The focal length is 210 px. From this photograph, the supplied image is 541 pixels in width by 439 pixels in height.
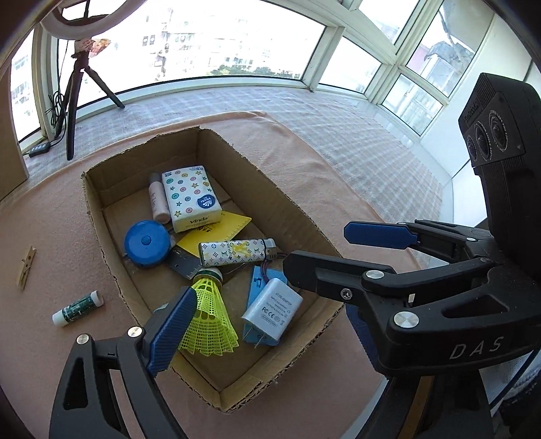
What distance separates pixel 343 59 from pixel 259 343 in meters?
1.138

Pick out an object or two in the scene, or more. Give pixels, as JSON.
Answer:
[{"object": "green-and-white tube", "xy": [77, 308]}]

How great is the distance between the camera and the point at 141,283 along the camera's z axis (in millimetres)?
172

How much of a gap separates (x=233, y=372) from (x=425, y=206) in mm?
607

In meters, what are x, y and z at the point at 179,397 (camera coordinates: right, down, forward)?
(-0.083, 0.151, 0.128)

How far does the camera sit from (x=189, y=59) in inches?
15.13

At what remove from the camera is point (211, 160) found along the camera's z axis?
10.07 inches

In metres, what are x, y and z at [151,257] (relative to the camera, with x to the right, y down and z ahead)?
(-0.115, 0.027, 0.174)

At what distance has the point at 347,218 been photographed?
1.044ft

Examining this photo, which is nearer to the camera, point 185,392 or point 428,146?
point 185,392

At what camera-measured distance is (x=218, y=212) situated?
8.44 inches

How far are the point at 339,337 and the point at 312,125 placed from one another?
0.495 meters

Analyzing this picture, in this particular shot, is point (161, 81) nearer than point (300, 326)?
No

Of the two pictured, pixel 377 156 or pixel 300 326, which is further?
pixel 377 156

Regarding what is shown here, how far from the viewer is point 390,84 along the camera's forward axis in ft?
3.185

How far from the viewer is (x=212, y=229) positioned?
21.9 centimetres

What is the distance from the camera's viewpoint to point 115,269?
128mm

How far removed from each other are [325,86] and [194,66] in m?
0.650
